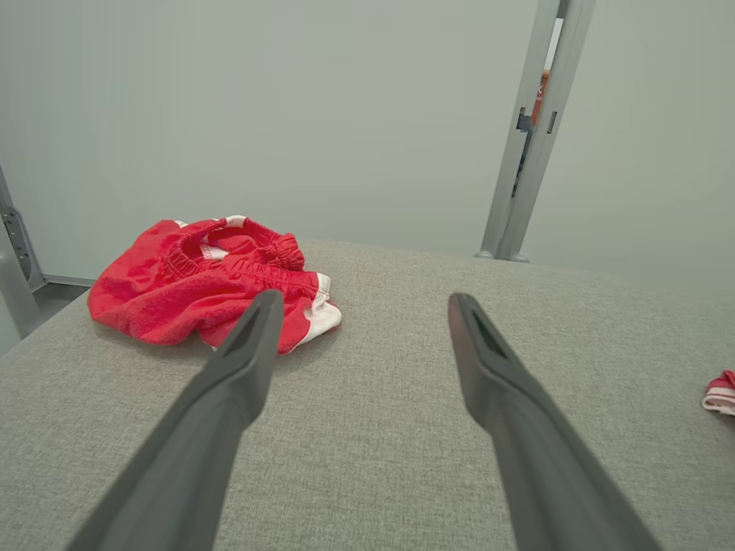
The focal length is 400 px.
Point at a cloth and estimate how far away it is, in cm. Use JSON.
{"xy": [200, 289], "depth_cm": 27.7}
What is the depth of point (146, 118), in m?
0.702
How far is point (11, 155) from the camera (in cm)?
75.6
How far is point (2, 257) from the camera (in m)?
0.625
